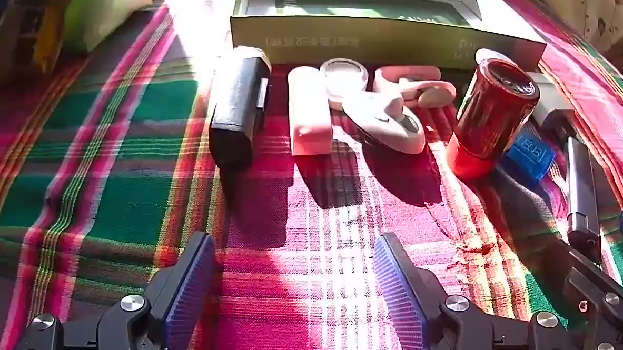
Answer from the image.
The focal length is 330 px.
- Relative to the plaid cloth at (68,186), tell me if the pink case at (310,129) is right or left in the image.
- right
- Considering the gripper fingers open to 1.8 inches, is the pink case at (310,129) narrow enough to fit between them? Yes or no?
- yes
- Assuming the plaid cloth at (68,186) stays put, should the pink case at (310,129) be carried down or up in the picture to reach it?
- down
